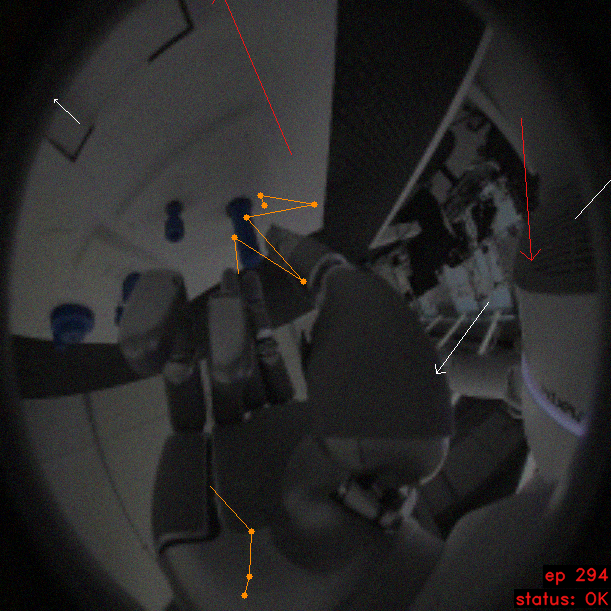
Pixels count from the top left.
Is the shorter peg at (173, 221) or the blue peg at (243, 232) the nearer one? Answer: shorter peg
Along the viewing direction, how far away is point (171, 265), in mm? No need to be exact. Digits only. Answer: 142
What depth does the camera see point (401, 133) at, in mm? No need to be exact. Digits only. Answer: 125
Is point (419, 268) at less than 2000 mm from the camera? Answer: Yes.
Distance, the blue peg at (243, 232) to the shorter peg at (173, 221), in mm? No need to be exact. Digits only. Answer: 51
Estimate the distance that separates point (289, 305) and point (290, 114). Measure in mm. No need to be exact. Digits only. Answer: 587
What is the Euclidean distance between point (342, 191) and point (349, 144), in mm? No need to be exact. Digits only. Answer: 61
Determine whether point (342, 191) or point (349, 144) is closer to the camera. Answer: point (349, 144)
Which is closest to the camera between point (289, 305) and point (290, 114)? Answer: point (290, 114)
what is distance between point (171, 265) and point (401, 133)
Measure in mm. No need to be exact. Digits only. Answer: 262
